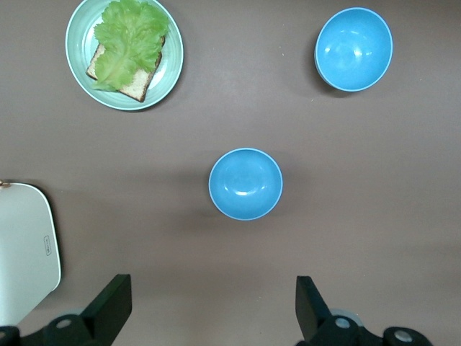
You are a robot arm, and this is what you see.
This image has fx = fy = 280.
Question for the scene: gripper goes 530mm ahead in its facing direction — is the muted blue bowl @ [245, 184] still beyond it?
Answer:
No.
Side offset from my fingertips to the muted blue bowl? A rough figure will do.
Answer:
35mm right.
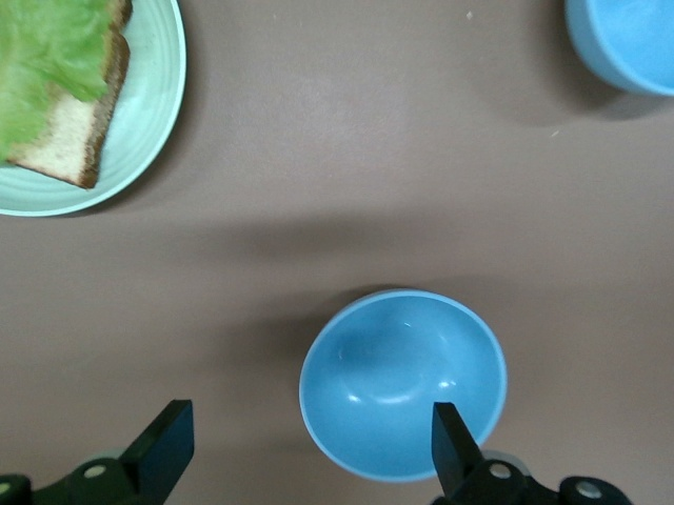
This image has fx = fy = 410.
Question for the scene: gripper goes 300mm ahead in its facing direction — is the blue bowl @ [403, 383] still beyond it?
Answer:
No.
Side offset from my fingertips to the blue bowl @ [403, 383]? A rough figure will do.
Answer:
57mm right.
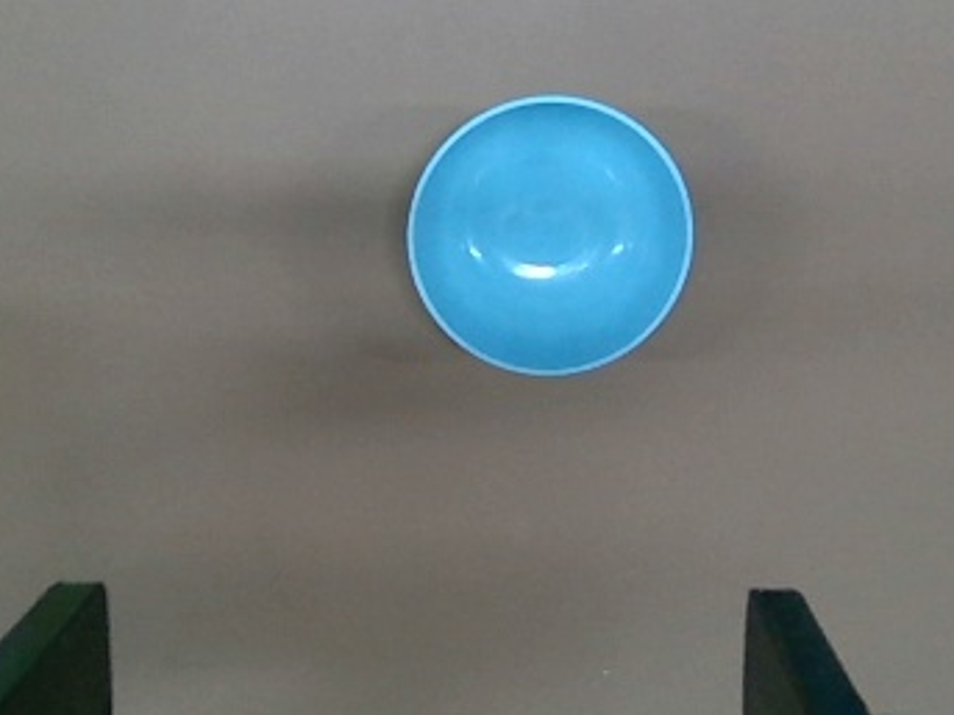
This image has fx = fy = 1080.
Question for the scene: gripper goes 800mm ahead in its facing direction — is the muted blue bowl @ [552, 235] still beyond it?
Answer:
No.
Side offset from my fingertips to the muted blue bowl? A rough figure will do.
Answer:
35mm right.
